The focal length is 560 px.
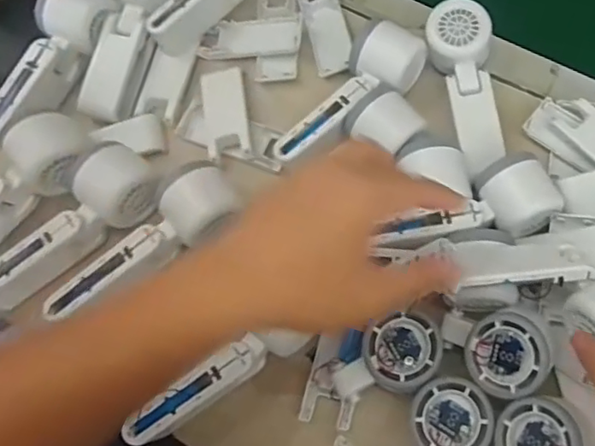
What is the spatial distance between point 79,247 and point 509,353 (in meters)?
0.353

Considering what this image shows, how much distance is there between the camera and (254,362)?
0.445m

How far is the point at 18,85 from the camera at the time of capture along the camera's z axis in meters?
0.554

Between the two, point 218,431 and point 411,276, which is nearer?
point 411,276

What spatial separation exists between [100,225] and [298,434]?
0.234m

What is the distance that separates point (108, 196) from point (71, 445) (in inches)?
8.94

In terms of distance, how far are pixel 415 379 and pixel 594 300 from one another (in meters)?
0.135

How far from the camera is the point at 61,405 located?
0.315m

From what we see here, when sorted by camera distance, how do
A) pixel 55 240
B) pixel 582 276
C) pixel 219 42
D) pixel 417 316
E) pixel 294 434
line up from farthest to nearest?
pixel 219 42 > pixel 55 240 > pixel 294 434 > pixel 417 316 > pixel 582 276

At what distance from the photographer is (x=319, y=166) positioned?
0.330m

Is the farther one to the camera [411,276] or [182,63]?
[182,63]

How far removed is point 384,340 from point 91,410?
0.187 m

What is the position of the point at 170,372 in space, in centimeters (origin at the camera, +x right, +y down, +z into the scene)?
(-6.2, 7.7, 31.8)

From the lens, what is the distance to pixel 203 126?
21.09 inches

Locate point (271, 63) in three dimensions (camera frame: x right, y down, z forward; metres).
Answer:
(-0.021, -0.156, 0.555)

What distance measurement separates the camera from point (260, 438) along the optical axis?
0.453 m

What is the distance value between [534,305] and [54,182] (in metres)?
0.407

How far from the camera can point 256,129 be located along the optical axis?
1.752 feet

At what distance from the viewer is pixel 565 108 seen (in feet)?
1.526

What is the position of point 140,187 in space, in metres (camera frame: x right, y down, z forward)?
(-0.123, -0.031, 0.498)

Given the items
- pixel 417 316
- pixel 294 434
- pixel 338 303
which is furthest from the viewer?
pixel 294 434

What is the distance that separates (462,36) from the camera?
472 millimetres

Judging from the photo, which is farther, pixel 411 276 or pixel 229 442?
pixel 229 442
